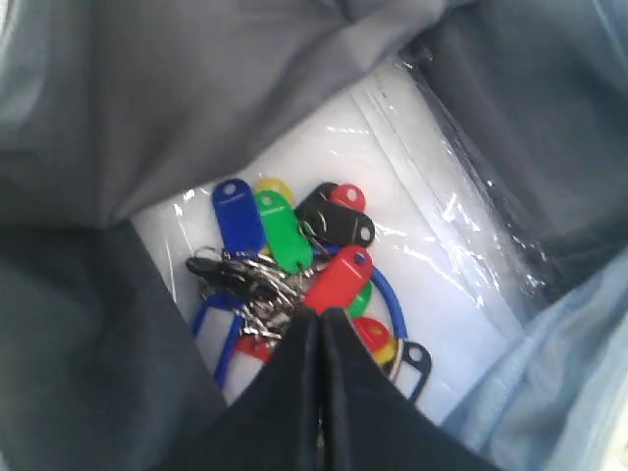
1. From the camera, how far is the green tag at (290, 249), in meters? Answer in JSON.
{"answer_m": 0.250}
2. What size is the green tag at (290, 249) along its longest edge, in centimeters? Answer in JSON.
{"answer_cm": 4.6}
